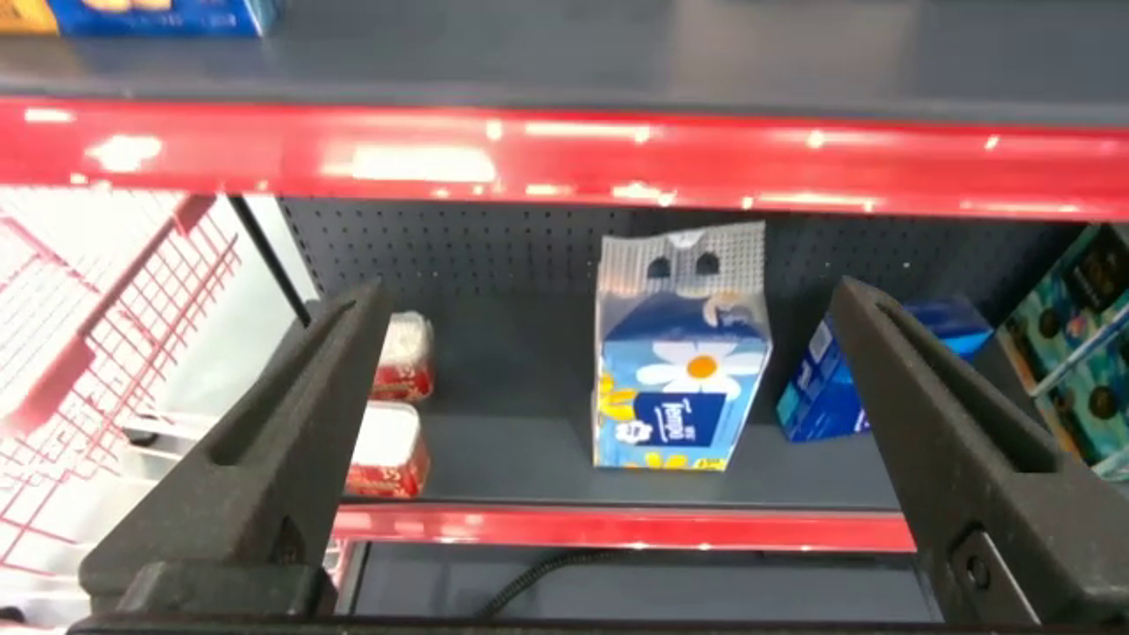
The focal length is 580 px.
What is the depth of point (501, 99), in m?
0.263
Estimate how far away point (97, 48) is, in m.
0.299
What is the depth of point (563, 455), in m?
0.610
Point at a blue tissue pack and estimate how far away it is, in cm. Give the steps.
Location: (683, 343)
Opposite edges: (597, 341), (770, 347)
Size in pixels = √((770 − 597)² + (347 − 341)²) = 173 px
Physical size ≈ 13.5 cm
Depth = focal length × physical size / size in pixels = 580 × 13.5 / 173 = 45.3 cm
